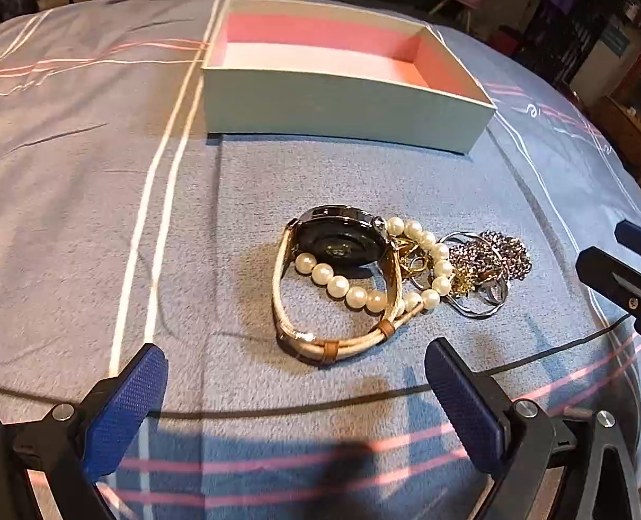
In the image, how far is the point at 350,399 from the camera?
0.12 metres

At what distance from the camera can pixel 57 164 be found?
152mm

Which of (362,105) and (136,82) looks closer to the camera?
(362,105)

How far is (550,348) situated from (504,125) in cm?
24.6

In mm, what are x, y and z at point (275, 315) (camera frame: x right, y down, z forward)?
(-18, 22, 130)

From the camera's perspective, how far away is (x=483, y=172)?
230 mm

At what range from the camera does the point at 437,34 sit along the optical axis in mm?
391

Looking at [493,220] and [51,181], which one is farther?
[493,220]

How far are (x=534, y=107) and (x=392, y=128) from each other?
1.038ft

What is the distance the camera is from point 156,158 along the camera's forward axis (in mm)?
174

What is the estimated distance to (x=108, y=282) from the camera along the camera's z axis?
0.13m

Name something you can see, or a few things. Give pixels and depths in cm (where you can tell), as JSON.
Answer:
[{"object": "grey-blue bedspread", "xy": [31, 191], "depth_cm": 13.7}, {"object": "watch", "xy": [341, 244], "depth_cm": 14.2}, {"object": "open mint box", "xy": [344, 101], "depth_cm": 18.3}, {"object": "pearl bracelet", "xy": [338, 286]}]

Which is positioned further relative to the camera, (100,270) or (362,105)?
(362,105)

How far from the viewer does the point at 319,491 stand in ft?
0.33

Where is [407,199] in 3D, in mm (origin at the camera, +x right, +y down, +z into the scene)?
(53, -36, 191)

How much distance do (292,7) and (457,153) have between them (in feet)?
0.65

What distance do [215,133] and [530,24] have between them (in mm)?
2034

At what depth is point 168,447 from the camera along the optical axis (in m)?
0.10
